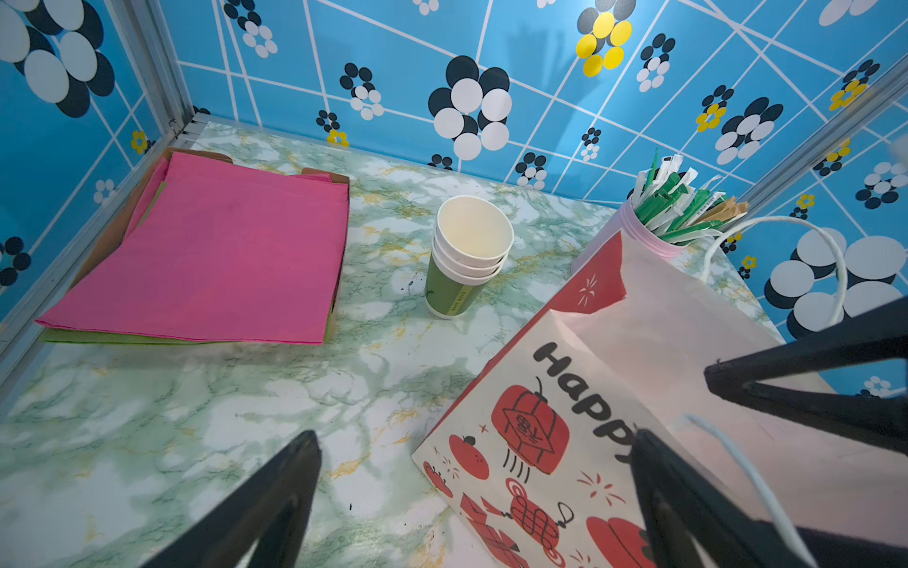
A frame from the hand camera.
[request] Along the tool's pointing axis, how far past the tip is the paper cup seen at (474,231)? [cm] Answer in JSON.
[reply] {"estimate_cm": 31.3}
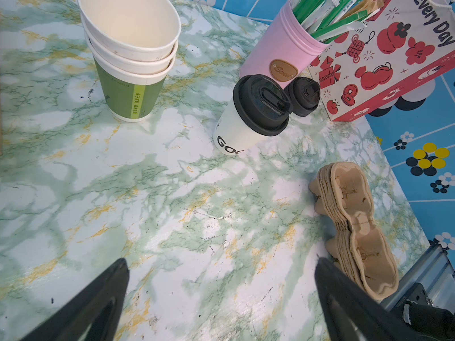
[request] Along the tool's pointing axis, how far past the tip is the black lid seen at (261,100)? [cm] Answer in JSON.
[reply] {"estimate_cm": 19.3}
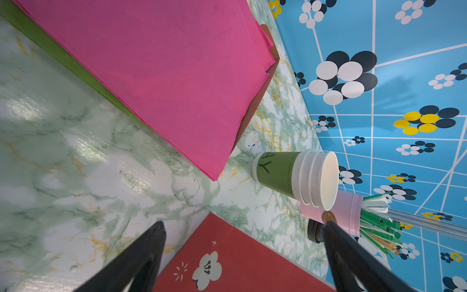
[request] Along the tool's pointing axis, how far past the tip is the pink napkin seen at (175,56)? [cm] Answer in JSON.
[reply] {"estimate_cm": 12.0}
